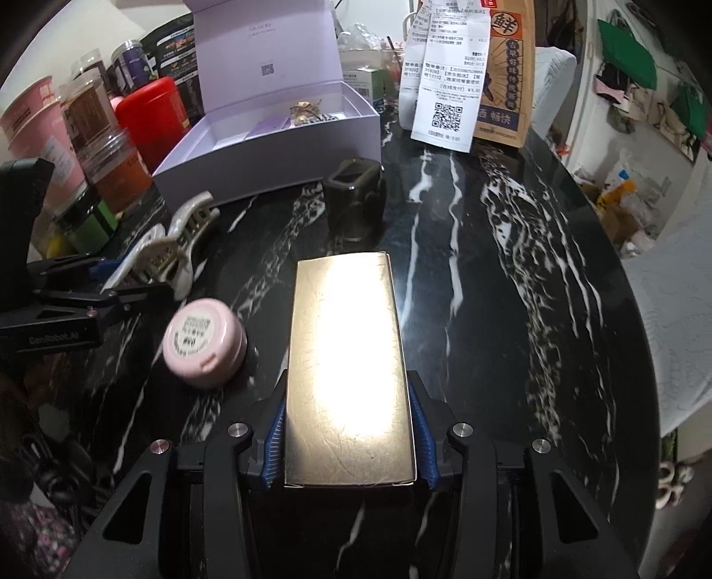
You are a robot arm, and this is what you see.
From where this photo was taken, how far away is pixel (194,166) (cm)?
About 19.7 cm.
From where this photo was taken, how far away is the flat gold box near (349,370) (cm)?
About 9.8 cm.
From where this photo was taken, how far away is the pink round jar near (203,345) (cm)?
About 12.6 cm.
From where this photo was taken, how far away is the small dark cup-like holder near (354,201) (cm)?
About 16.2 cm.
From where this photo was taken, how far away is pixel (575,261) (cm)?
About 16.5 cm.
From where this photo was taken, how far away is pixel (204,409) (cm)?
About 12.9 cm.
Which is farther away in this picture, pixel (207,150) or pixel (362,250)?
Pixel (207,150).
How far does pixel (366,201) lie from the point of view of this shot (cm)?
About 16.6 cm.
